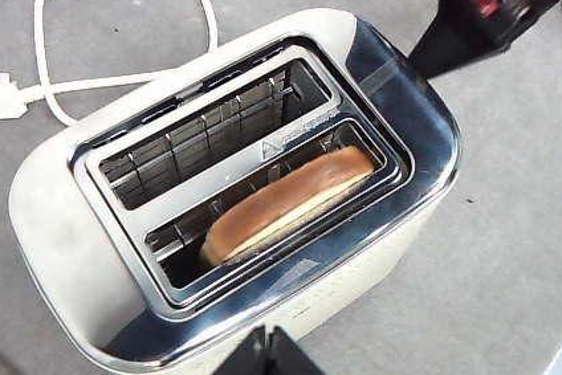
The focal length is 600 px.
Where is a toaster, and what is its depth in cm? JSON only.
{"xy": [155, 313], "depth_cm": 30.7}
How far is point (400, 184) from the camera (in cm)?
34.2
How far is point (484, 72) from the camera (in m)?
0.586
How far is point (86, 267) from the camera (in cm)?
31.6
